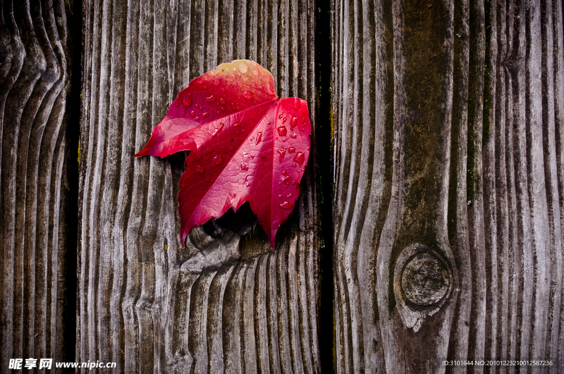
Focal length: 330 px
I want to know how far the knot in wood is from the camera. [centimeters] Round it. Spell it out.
fifteen centimetres

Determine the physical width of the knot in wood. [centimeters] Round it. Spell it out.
two centimetres

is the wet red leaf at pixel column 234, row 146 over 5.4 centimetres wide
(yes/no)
yes

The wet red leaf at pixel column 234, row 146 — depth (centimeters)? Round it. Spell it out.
fifteen centimetres

